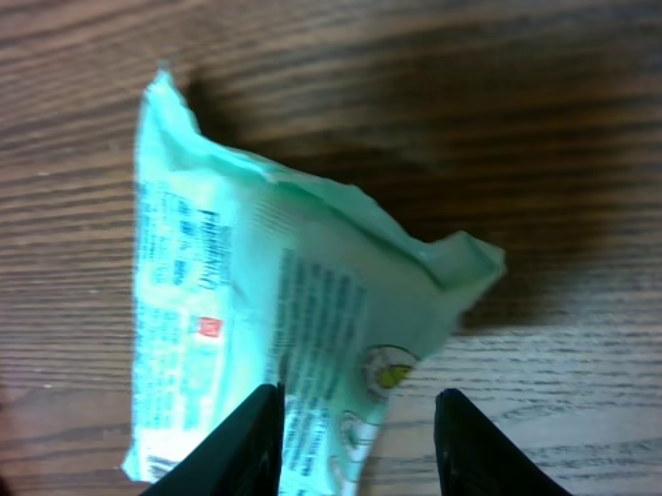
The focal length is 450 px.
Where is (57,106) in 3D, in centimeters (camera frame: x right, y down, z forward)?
(-7.1, -3.7, 12.0)

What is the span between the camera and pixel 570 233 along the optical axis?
0.294 ft

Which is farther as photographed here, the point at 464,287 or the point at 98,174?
the point at 98,174

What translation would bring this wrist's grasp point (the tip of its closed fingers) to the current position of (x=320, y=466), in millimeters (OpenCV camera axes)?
(-9, 17, 10)

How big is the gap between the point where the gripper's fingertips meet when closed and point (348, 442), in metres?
0.010

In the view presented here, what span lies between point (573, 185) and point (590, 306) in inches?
1.11

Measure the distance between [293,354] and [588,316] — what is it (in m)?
0.065

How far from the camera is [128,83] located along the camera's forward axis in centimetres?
11.0

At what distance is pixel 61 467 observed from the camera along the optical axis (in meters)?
0.192

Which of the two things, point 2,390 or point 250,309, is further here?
point 2,390

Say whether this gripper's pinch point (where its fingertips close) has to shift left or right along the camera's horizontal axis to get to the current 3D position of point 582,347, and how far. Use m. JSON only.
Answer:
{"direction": "right", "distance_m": 0.051}

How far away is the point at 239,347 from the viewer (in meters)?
0.100

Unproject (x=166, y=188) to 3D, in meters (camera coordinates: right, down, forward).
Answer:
(-0.035, -0.013, 0.097)

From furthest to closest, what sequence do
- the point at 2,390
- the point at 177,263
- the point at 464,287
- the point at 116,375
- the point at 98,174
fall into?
the point at 2,390 → the point at 116,375 → the point at 98,174 → the point at 177,263 → the point at 464,287

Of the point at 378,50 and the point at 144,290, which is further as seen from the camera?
the point at 144,290

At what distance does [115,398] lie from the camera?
162 millimetres

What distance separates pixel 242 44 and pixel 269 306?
56 millimetres

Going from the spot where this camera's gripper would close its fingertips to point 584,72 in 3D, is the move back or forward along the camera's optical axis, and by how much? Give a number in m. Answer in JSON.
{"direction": "back", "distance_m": 0.017}

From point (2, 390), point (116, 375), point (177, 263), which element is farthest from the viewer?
point (2, 390)

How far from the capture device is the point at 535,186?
0.088 meters

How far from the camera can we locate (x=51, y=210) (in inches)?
5.33

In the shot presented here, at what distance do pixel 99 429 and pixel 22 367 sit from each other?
1.42 inches

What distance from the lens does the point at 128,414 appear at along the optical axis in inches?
6.41

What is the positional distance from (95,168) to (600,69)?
4.79 inches

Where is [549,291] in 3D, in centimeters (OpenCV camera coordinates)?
(4.9, 1.0, 9.6)

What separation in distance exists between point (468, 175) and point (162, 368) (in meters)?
0.086

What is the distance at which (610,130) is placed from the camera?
8.0cm
